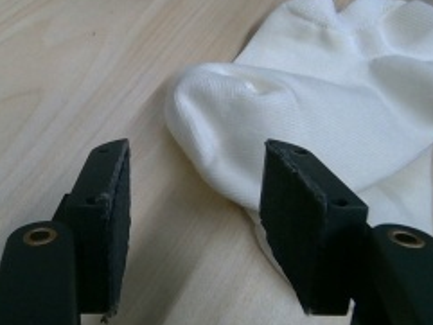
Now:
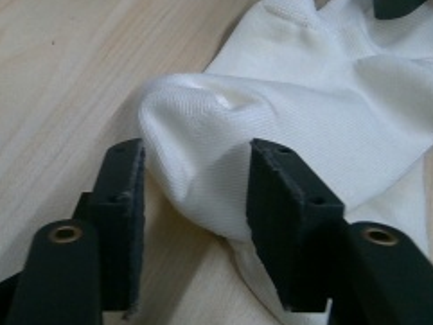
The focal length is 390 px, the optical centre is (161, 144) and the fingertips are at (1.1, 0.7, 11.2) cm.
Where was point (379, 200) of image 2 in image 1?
[389, 184]
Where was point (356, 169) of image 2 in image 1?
[368, 153]
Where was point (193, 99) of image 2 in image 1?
[224, 84]
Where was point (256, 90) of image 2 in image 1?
[280, 79]
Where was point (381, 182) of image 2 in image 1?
[391, 166]
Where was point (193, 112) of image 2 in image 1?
[224, 95]
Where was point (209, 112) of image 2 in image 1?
[239, 95]
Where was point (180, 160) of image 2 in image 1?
[210, 138]
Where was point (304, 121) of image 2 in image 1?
[323, 108]
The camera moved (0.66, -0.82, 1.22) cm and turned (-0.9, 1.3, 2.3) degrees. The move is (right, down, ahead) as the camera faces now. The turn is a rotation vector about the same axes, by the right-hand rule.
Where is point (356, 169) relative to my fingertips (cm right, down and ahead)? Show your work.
Match in image 1: (368, 153)
Lens distortion: small
With the camera's turn undone = (368, 153) rotated by (0.9, -1.3, -2.3) degrees = (357, 139)
Shift in y = 139 - 169 = -30 px
Pixels from centre = 139 - 144 = -5 px
Depth = (focal length * move down - pixels from centre * move ahead) / shift = (390 * (-0.82) - (-5) * 1.22) / (-30) = (-319.8 - (-6.1)) / (-30) = -313.7 / (-30) = 10.5 cm
Right of the camera = (x - centre x) * depth / focal length = (356 - 161) * 10.5 / 390 = 5.2 cm
Down from the camera = (y - centre y) * depth / focal length = (169 - 144) * 10.5 / 390 = 0.7 cm
From the fingertips = (right, down, depth) - fingertips = (5.2, 0.7, 10.5) - (1.1, 0.7, 11.2) = (4.1, 0.0, -0.7) cm
If I closed now, would that point be between the fingertips? maybe
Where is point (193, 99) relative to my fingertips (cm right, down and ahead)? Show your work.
Match in image 1: (224, 84)
Lens distortion: small
With the camera's turn undone = (224, 84) rotated by (0.9, -1.3, -2.3) degrees = (213, 76)
Shift in y = 76 - 99 = -23 px
Pixels from centre = 76 - 144 = -68 px
Depth = (focal length * move down - pixels from centre * move ahead) / shift = (390 * (-0.82) - (-68) * 1.22) / (-23) = (-319.8 - (-82.96)) / (-23) = -236.84 / (-23) = 10.3 cm
Right of the camera = (x - centre x) * depth / focal length = (193 - 161) * 10.3 / 390 = 0.8 cm
Down from the camera = (y - centre y) * depth / focal length = (99 - 144) * 10.3 / 390 = -1.2 cm
From the fingertips = (right, down, depth) - fingertips = (0.8, -1.2, 10.3) - (1.1, 0.7, 11.2) = (-0.3, -1.9, -0.9) cm
If I closed now, would that point be between the fingertips? no
